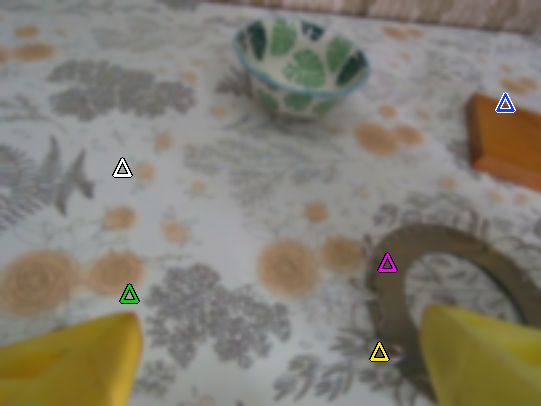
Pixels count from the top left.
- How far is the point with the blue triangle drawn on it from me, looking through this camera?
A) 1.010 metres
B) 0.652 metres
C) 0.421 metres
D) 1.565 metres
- C)
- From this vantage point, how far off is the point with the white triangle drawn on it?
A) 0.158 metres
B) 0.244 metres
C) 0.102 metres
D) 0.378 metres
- B)
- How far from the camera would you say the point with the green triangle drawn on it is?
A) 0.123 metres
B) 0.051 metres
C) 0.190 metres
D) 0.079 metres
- C)
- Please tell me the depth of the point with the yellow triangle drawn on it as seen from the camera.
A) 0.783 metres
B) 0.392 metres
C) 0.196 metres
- C)
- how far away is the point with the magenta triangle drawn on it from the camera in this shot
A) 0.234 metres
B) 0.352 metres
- A)
